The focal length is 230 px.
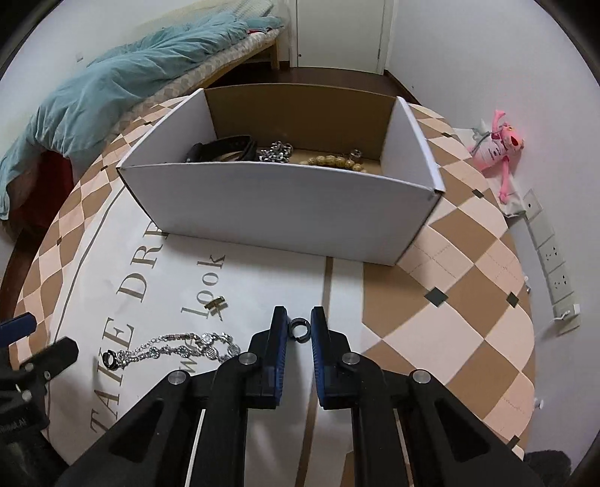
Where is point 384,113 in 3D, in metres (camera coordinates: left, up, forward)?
(-0.072, 0.119, 0.157)

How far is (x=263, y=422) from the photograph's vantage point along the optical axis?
0.099 metres

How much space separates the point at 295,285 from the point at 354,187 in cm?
7.1

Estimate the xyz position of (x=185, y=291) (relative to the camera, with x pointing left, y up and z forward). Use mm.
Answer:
(74, -24, 137)

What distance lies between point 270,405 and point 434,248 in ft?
0.498

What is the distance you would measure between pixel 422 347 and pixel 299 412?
80 millimetres

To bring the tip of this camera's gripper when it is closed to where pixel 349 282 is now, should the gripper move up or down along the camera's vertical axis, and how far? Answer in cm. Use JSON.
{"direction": "up", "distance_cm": 2.0}

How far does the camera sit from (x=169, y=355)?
11.5 centimetres

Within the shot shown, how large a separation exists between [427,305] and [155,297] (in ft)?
0.594

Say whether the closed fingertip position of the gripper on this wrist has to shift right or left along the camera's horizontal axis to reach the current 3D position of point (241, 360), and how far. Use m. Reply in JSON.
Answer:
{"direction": "left", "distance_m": 0.021}

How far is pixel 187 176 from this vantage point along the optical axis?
10.2cm

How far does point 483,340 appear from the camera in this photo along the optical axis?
0.114m

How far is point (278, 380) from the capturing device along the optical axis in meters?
0.069

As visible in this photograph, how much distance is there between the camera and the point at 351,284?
14.0 centimetres

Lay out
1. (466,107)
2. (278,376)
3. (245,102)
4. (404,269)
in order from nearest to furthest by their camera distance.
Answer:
(278,376) → (404,269) → (245,102) → (466,107)

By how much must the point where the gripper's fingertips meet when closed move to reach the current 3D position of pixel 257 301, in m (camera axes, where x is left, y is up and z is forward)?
(0.025, 0.009, 0.005)

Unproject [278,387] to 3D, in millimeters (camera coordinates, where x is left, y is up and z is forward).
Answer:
(6, -43, 66)

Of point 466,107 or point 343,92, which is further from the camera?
point 466,107

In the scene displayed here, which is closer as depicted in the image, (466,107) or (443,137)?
(443,137)

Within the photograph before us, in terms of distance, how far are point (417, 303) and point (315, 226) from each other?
82 mm

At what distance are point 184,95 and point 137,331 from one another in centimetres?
68.5

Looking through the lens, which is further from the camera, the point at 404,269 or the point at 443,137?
the point at 443,137

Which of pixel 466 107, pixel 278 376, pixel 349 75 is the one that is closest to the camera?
pixel 278 376

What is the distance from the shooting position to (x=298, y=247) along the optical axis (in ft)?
0.475

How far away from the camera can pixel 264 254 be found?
15.1cm

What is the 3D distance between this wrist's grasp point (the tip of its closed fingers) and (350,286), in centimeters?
3.7

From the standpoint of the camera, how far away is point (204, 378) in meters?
0.068
